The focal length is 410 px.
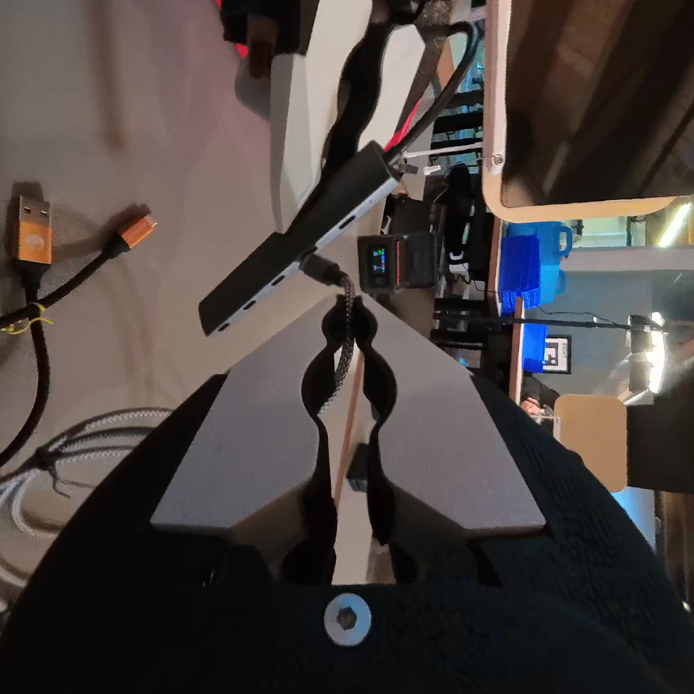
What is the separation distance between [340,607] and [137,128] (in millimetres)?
273

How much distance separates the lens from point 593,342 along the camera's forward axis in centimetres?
368.6

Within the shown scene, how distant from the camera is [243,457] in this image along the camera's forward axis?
7.7 centimetres

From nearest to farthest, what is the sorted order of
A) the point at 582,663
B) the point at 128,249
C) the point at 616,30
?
1. the point at 582,663
2. the point at 128,249
3. the point at 616,30

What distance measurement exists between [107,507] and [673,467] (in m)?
1.690

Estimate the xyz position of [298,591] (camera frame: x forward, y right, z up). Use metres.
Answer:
(0.054, -0.006, -0.032)

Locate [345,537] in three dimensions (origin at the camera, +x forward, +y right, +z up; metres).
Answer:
(0.569, -0.002, -0.260)

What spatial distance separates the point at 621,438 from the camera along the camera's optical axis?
1463 mm

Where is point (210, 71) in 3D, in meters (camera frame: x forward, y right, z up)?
(0.284, -0.096, 0.194)

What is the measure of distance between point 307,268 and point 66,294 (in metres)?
0.134

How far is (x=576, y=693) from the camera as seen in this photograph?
0.147 ft

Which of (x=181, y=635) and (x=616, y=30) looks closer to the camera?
(x=181, y=635)

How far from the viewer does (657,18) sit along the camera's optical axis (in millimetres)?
432

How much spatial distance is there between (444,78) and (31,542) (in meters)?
0.926

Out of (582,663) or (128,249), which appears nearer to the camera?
(582,663)

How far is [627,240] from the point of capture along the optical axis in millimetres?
3806

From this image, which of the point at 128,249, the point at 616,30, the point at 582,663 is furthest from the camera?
the point at 616,30

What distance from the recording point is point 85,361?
223 millimetres

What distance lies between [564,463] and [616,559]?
0.017 m

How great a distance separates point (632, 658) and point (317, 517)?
48mm

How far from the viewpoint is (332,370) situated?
10.8 cm

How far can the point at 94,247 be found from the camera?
222 mm
